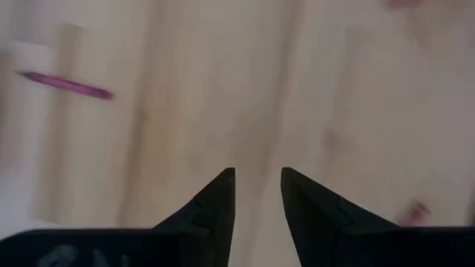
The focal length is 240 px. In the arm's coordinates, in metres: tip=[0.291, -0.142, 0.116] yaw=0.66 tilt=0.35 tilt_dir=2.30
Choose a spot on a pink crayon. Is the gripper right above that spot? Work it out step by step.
Pink crayon: at (55, 81)
Going straight down, the gripper lands at: (253, 155)
Offset right in the image ≈ -0.196 m
Offset up in the image ≈ 0.072 m
Image right, in the arm's axes = (cos(yaw), sin(yaw)) = (cos(0.66), sin(0.66)) = (0.790, 0.613)
Image up, in the arm's axes = (-sin(yaw), cos(yaw)) = (-0.613, 0.790)
Move = offset right * image right + offset up * image up = -0.196 * (0.790, 0.613) + 0.072 * (-0.613, 0.790) = (-0.199, -0.063) m
New position = tip + move = (0.291, -0.142) + (-0.199, -0.063) = (0.092, -0.205) m
Distance to move = sqrt((-0.199)^2 + (-0.063)^2) = 0.209 m
Lined up (within 0.02 m)? 0.209 >= 0.02, so no
